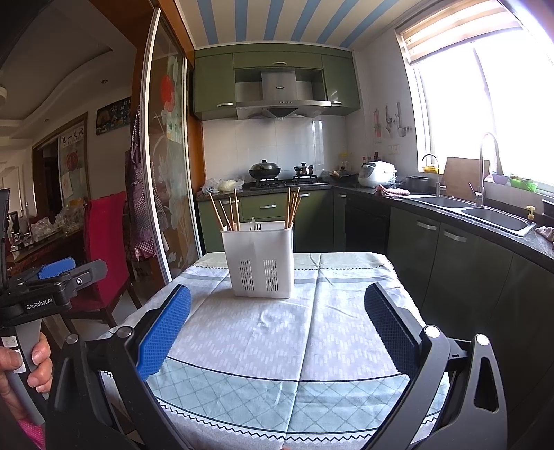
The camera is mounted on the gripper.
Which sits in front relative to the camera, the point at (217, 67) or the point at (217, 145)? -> the point at (217, 67)
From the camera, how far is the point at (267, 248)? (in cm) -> 42 centimetres
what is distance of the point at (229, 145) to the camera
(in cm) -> 228 centimetres
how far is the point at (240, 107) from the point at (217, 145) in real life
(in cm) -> 62 centimetres
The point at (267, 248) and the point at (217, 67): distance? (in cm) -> 217 centimetres
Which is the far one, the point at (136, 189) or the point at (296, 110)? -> the point at (296, 110)
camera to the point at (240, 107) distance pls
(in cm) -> 178 centimetres
